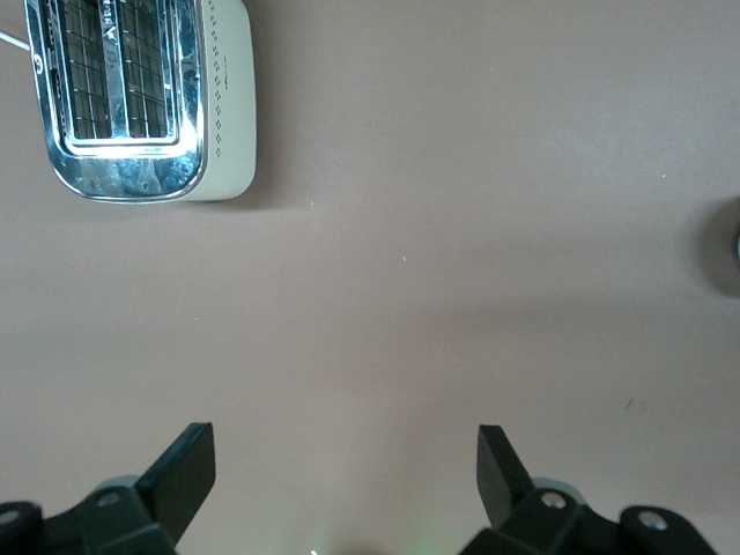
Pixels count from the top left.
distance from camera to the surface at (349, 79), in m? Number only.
0.550
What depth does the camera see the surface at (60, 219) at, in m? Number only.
0.602
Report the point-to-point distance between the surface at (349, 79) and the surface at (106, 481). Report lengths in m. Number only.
0.678
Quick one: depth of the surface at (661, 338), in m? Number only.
0.592
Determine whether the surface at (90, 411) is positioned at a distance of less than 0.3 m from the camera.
no
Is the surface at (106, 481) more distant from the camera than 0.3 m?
yes
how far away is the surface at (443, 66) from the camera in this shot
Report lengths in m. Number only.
0.542
